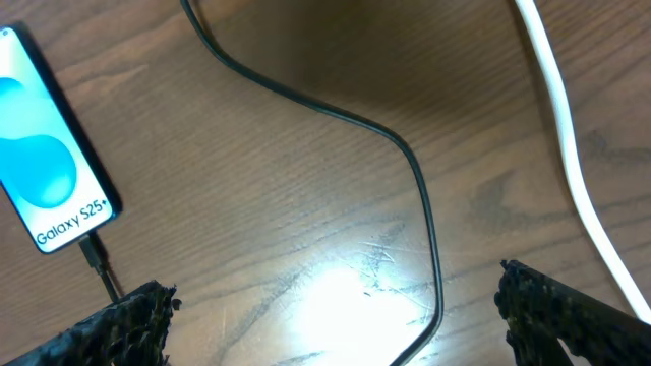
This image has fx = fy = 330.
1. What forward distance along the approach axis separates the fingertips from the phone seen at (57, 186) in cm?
14.3
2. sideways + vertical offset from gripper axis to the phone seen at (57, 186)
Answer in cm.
left: 19.5; down: 3.2
